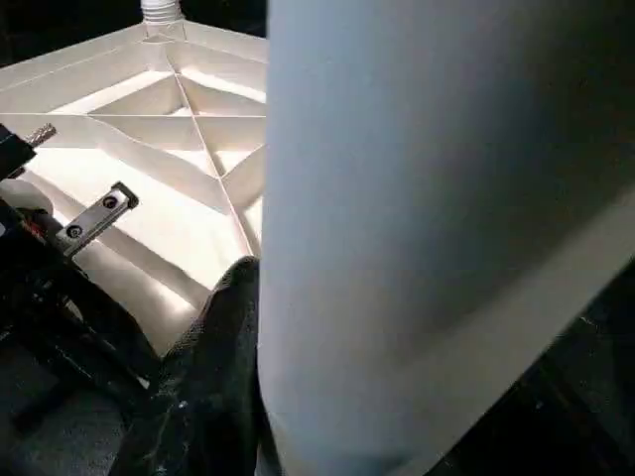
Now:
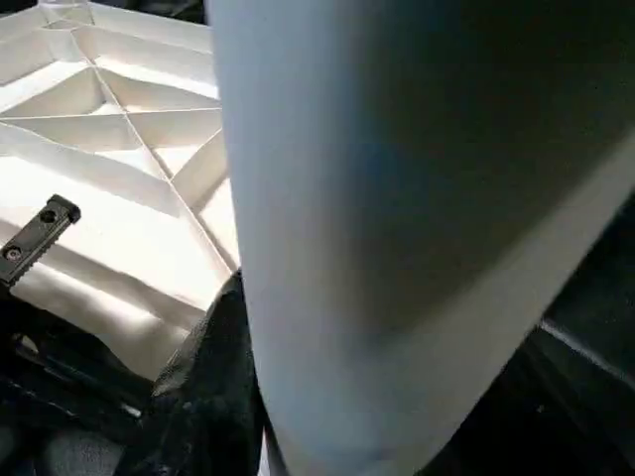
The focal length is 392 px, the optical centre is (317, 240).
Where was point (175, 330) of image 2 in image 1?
hidden
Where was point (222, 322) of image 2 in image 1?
on the gripper
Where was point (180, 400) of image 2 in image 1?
on the gripper
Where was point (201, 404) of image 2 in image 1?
on the gripper
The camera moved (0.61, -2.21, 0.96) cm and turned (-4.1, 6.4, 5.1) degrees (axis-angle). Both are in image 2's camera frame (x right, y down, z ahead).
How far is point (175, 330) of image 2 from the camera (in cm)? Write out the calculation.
Same point in image 1: hidden, so can't triangulate
Depth ≈ 22.5 cm
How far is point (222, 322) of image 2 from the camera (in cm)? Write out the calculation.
Same point in image 1: it moves with the camera, so can't triangulate
Depth ≈ 7.3 cm
